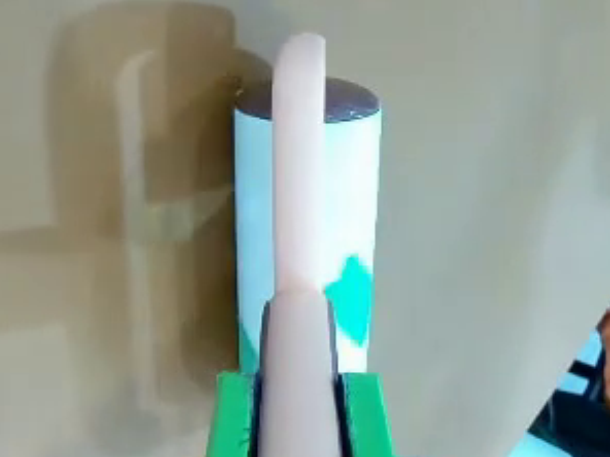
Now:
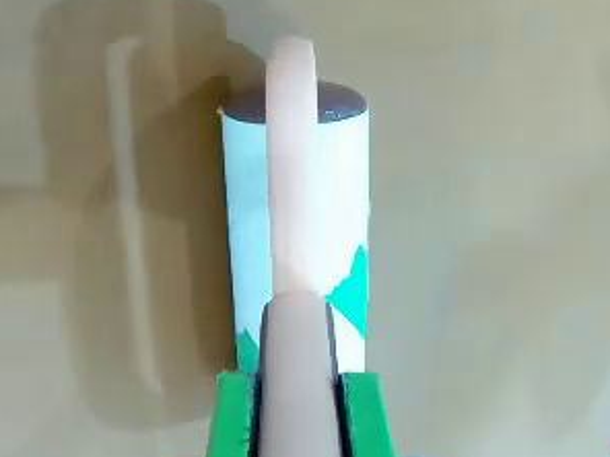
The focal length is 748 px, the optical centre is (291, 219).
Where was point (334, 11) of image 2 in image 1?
out of view
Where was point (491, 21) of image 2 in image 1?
out of view
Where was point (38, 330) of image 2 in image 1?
out of view
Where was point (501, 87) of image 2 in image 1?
out of view
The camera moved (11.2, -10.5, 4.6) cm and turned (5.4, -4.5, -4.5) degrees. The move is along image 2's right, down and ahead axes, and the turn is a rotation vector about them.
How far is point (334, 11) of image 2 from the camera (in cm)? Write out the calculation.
Match in image 1: out of view, so can't triangulate
Depth ≈ 23.8 cm
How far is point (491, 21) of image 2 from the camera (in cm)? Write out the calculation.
Match in image 1: out of view, so can't triangulate
Depth ≈ 30.4 cm
